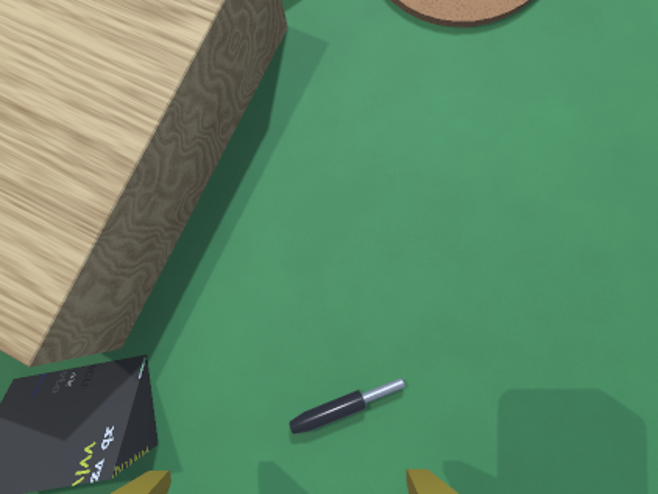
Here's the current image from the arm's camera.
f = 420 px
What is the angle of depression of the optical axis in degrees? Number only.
82
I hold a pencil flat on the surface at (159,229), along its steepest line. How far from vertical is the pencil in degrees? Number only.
0
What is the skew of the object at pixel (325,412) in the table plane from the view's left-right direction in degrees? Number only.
23
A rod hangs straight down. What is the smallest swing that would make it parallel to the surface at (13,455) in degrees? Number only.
47
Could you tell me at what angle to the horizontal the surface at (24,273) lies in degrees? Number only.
0
